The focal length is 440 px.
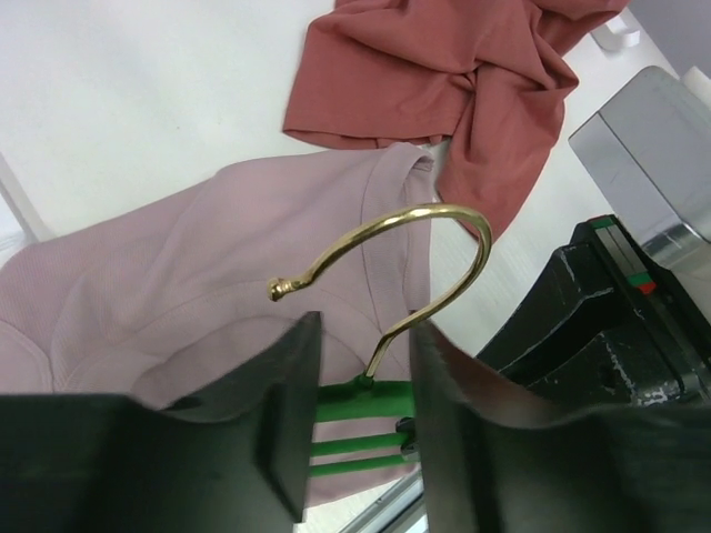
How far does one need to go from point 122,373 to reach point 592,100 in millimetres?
517

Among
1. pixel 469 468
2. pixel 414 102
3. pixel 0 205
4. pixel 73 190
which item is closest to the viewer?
pixel 469 468

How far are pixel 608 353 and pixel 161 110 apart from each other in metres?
0.342

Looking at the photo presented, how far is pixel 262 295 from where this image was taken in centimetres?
28.8

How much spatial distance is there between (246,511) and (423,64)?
15.36 inches

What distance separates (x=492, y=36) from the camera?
36.4cm

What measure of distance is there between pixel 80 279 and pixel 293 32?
276 millimetres

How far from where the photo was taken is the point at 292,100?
36.3cm

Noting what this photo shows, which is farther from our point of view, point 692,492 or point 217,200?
point 217,200

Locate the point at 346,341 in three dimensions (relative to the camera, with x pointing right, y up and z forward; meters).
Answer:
(-0.011, -0.052, 0.306)

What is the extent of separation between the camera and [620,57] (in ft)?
1.671

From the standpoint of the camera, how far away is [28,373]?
25.6 cm

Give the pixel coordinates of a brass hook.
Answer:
(447, 210)

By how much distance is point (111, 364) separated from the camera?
24.4cm

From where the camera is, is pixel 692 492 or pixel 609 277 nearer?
pixel 692 492

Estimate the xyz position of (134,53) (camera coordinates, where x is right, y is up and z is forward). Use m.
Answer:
(-0.180, 0.169, 0.341)

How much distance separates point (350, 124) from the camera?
369 mm

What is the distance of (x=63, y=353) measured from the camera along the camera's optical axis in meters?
0.246
